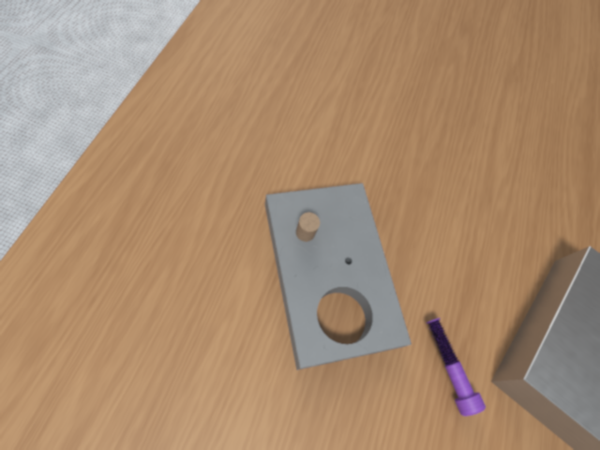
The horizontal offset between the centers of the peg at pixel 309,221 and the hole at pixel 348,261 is 34 millimetres.
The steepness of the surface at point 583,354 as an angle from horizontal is 0°.
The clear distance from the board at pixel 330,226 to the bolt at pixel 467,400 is 18 millimetres.
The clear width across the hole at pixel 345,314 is 35 millimetres.
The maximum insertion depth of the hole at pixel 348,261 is 8 millimetres.
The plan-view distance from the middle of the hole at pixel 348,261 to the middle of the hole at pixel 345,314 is 35 millimetres.
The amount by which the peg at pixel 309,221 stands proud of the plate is 17 millimetres.
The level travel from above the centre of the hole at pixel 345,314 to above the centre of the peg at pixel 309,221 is 58 millimetres.
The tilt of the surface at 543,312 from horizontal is 90°.
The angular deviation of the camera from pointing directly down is 25°.
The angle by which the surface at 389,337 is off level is 0°.
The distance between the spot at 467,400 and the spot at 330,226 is 133 millimetres.
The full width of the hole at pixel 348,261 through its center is 5 millimetres.
